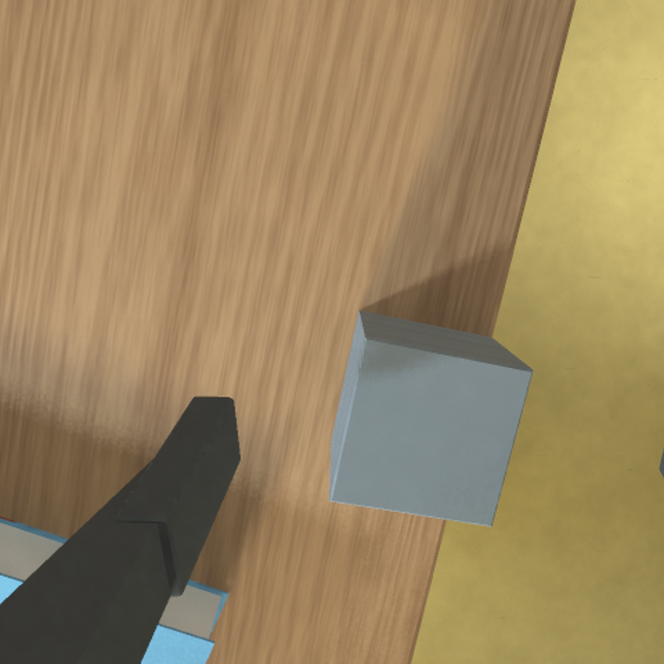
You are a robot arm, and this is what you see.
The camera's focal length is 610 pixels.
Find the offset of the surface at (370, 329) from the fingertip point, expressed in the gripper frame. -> 2.0 cm to the left, 1.0 cm up, 3.6 cm forward
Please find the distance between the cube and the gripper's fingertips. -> 2.4 cm
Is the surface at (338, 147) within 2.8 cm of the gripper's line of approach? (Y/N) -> N
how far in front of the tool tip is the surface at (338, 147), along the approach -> 7.9 cm
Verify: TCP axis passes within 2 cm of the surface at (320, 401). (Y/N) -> N
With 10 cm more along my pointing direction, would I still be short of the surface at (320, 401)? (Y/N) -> N
